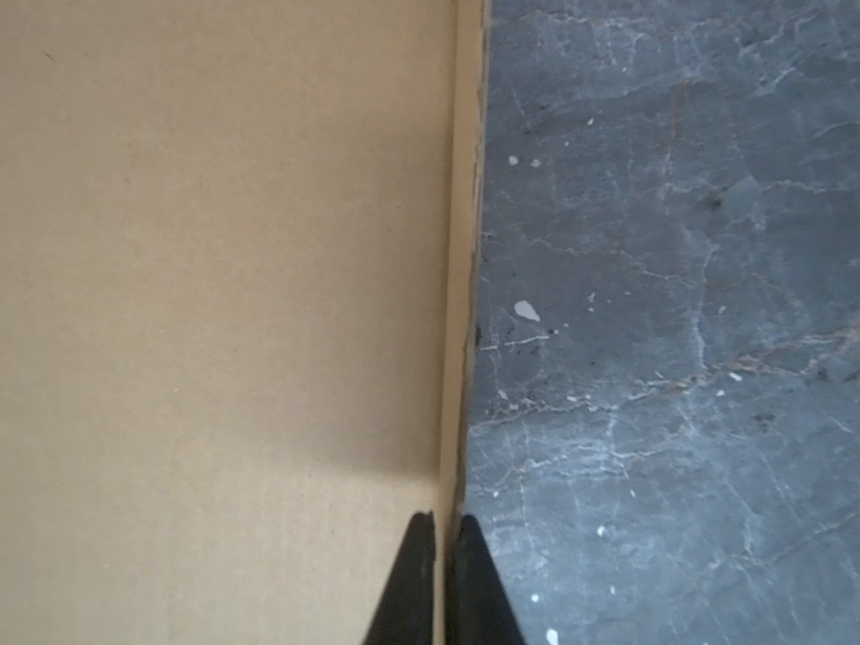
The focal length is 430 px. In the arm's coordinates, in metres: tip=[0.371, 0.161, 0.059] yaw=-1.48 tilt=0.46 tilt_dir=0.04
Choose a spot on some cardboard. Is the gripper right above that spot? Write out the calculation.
Cardboard: pixel (168, 99)
Going straight down, the gripper lands at: (435, 466)
Offset right in the image: about -0.077 m
Offset up in the image: about 0.101 m
Image right, in the arm's axes = (cos(yaw), sin(yaw)) = (cos(-1.48), sin(-1.48)) = (0.091, -0.996)
Image up, in the arm's axes = (-sin(yaw), cos(yaw)) = (0.996, 0.091)
Move = offset right * image right + offset up * image up = -0.077 * (0.091, -0.996) + 0.101 * (0.996, 0.091) = (0.094, 0.086) m
Target = tip + move = (0.371, 0.161) + (0.094, 0.086) = (0.465, 0.247) m
Length of the move = sqrt(0.094^2 + 0.086^2) = 0.127 m
Lined up (within 0.02 m)? 0.127 >= 0.02, so no
